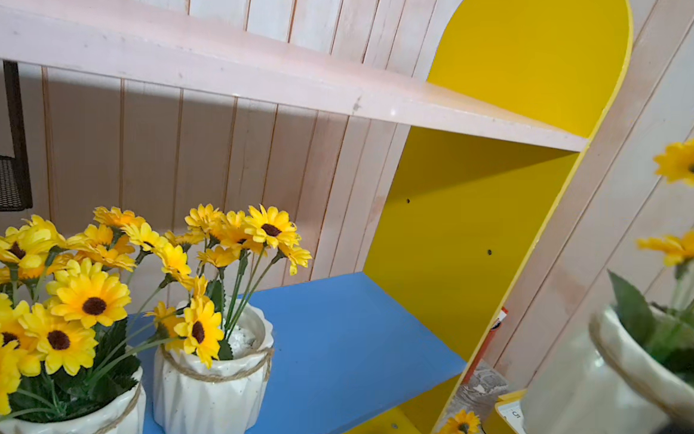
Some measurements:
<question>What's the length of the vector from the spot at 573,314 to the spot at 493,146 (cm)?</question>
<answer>43.4 centimetres</answer>
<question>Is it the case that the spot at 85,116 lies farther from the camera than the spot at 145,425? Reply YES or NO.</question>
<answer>YES</answer>
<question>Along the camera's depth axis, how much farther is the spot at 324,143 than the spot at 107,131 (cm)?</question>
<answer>21.2 centimetres</answer>
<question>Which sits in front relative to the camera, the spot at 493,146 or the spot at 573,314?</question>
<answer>the spot at 493,146</answer>
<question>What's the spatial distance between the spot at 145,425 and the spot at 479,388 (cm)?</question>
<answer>56.3 centimetres</answer>
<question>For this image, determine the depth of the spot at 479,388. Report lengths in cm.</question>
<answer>68.1 centimetres</answer>
